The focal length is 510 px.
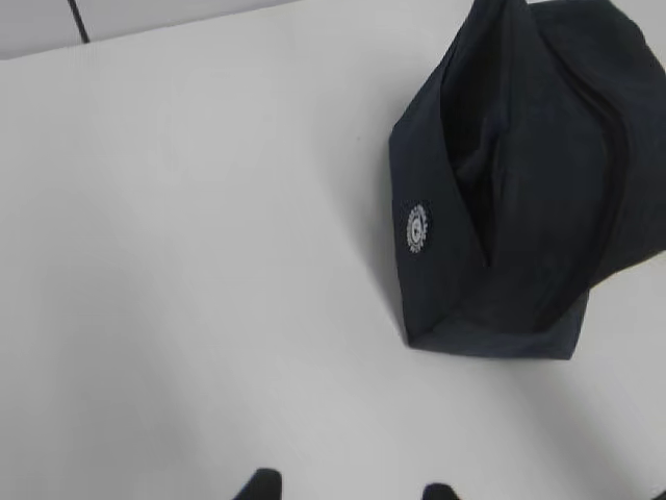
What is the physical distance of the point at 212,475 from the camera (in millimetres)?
329

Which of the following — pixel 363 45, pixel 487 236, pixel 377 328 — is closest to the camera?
pixel 487 236

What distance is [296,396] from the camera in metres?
0.357

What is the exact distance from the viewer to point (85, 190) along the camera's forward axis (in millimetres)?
420

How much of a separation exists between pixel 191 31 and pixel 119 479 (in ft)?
1.384

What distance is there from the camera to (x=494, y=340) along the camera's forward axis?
0.332m

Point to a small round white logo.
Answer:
(418,225)

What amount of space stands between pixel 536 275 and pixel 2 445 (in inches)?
13.27

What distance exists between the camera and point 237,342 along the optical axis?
37.2 centimetres

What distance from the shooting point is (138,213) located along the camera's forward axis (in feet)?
1.368

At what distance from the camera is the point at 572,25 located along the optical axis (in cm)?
27.9

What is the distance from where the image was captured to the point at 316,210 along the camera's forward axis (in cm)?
43.8

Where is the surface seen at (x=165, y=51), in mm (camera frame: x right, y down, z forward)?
(-167, -181, 515)

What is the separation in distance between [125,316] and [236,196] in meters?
0.131

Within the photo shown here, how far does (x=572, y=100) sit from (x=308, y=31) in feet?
1.192

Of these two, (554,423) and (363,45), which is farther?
(363,45)

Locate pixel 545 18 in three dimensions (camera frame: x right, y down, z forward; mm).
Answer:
(116, -118, 283)
